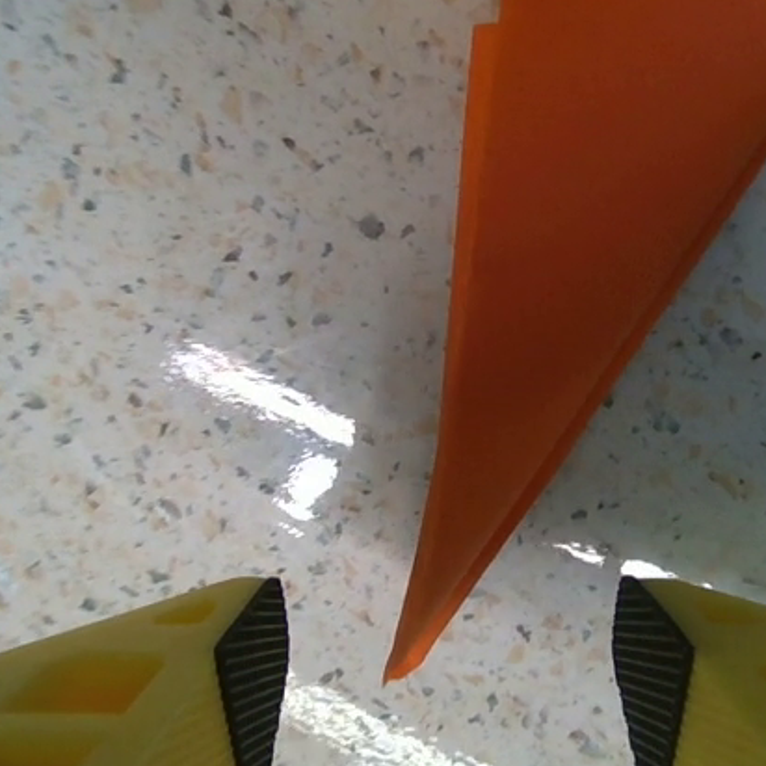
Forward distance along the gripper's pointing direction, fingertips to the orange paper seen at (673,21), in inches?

1.1

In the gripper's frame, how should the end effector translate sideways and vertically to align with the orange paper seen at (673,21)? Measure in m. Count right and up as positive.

(+0.027, +0.068)

